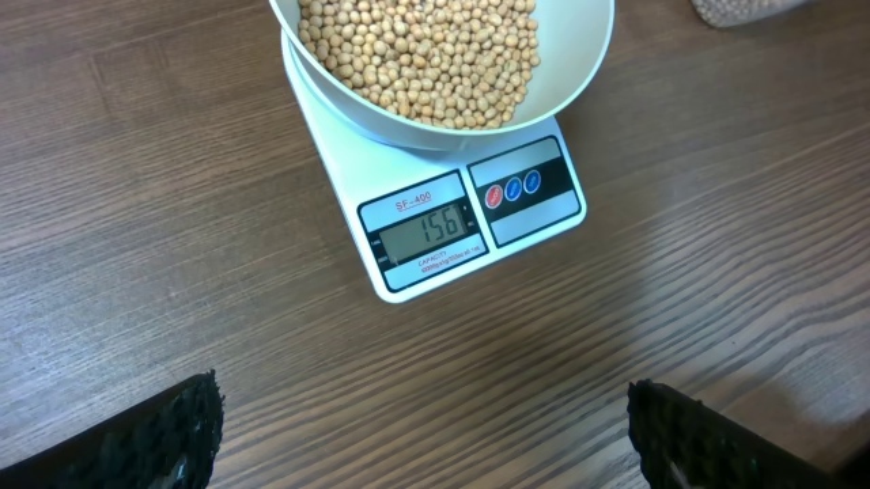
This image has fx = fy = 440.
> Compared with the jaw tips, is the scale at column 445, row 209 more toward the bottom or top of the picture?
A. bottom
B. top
B
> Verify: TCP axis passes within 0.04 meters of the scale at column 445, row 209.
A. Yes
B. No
A
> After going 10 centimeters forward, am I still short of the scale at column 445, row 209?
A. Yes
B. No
A
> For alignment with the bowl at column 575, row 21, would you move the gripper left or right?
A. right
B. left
A
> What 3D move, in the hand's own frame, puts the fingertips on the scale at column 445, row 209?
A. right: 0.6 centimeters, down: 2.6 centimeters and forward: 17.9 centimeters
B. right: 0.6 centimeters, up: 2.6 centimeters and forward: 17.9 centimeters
A
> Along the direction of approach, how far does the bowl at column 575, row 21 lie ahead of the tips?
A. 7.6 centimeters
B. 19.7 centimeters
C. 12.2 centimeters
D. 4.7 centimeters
B
